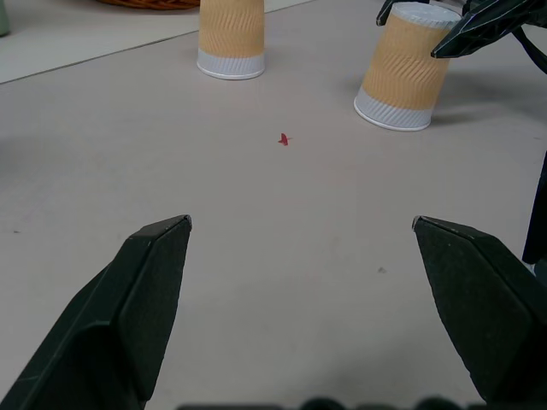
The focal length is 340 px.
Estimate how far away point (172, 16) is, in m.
0.416
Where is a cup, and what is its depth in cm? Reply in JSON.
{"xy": [397, 96], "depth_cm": 28.3}
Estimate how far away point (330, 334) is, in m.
0.146
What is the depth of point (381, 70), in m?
0.282
